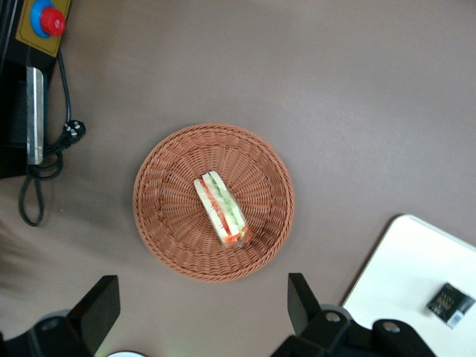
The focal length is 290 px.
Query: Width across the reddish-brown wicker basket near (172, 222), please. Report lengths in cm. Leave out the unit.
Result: 29.0
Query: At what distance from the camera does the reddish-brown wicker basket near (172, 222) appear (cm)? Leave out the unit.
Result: 56.6
